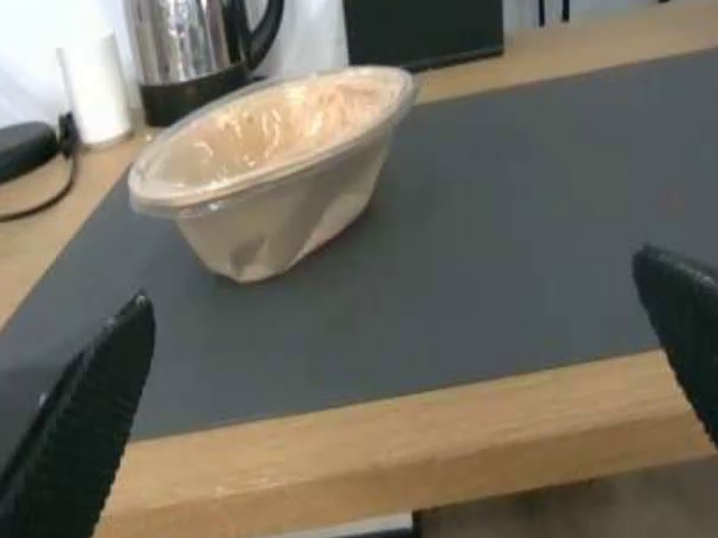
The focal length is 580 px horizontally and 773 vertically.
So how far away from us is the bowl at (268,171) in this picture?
It's 30.5 centimeters away.
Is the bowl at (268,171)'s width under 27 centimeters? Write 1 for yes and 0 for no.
1
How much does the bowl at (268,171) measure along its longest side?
Probably 18.3 centimeters.
